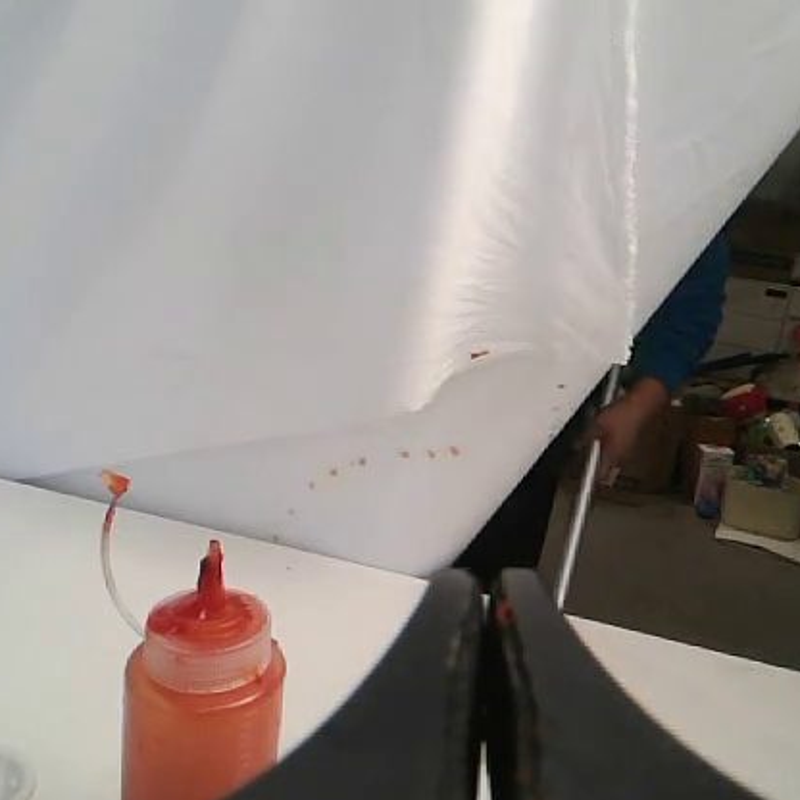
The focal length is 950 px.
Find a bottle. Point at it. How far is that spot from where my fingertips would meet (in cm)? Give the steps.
Where the fingertips would meet: pixel (482, 688), depth ≈ 12.0 cm
Bottle: pixel (208, 668), depth ≈ 41.1 cm
Forward = object depth - fingertip depth = 41.1 - 12.0 = 29.1 cm
Right of the fingertips ≈ -11.4 cm
Down from the fingertips ≈ 7.2 cm
Distance = √(forward² + right² + down²) = √(29.1² + (-11.4)² + 7.2²) = 32.1 cm
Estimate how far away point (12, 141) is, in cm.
76.9
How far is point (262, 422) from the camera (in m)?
0.82
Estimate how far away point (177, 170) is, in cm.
74.6
